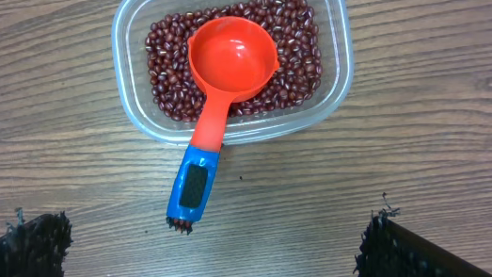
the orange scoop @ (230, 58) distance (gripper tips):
16.7 centimeters
